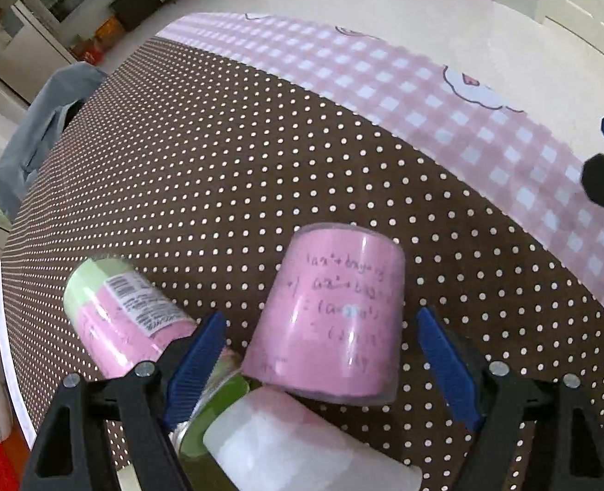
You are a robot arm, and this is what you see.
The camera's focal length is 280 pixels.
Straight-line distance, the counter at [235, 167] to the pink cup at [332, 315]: 14.9 centimetres.
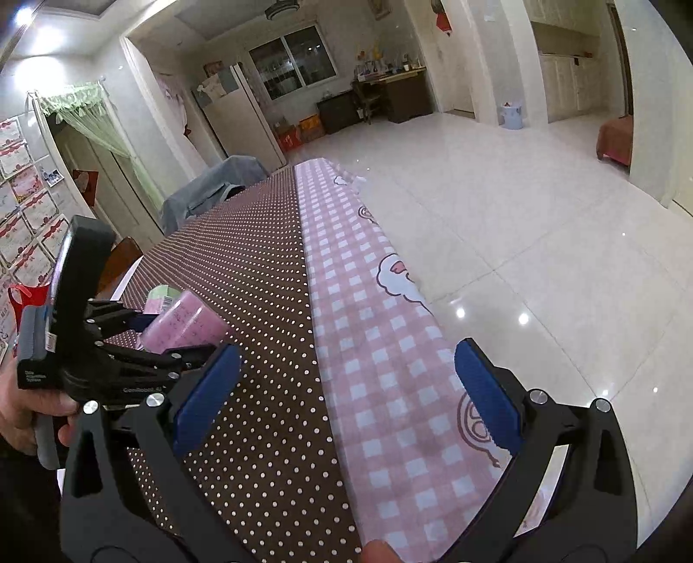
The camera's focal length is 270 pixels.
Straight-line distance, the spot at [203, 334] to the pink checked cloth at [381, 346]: 14.9 centimetres.
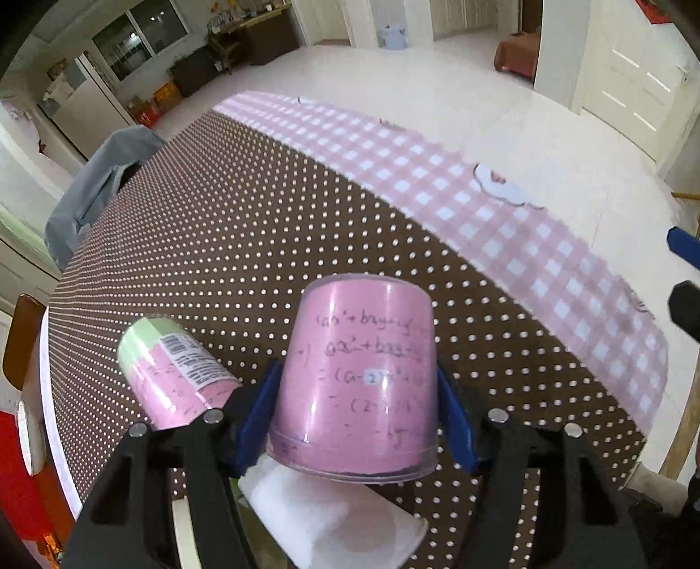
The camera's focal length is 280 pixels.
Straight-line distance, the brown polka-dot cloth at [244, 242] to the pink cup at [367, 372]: 20.4 centimetres.
